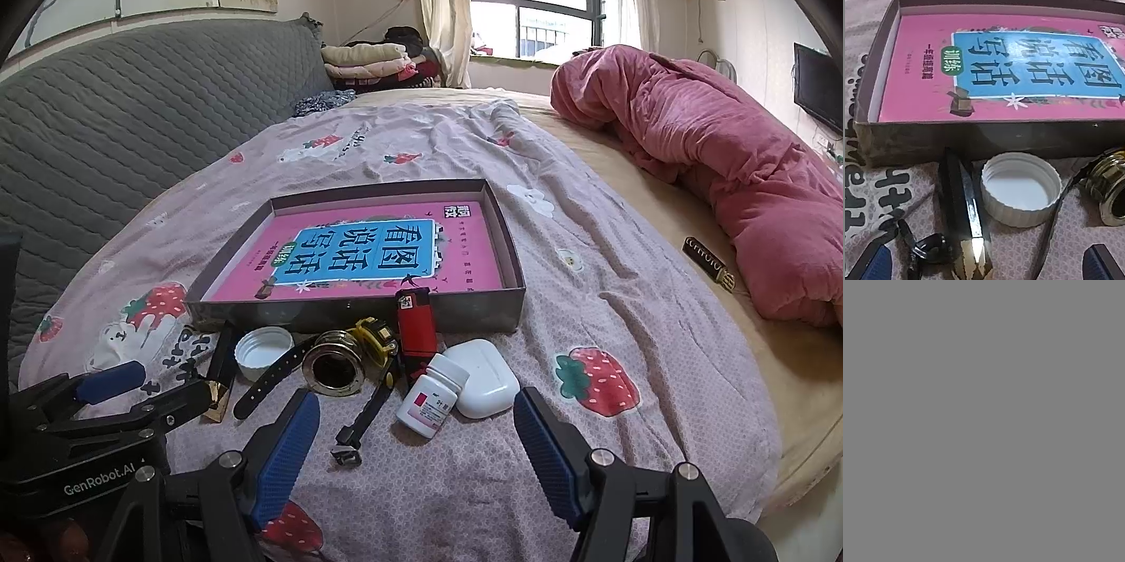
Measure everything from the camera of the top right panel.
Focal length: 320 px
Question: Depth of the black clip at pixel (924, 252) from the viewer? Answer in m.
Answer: About 0.169 meters from the camera.

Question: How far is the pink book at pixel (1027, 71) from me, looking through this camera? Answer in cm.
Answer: The depth is 28.0 centimeters.

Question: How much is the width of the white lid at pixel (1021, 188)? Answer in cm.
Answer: About 4.9 centimeters across.

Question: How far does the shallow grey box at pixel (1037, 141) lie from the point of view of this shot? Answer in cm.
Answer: I'd say 20.9 centimeters.

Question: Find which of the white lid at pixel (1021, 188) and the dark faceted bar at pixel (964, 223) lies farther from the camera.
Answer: the white lid

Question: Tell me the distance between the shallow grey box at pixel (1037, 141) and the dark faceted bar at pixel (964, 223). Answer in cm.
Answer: I get 7.3 centimeters.

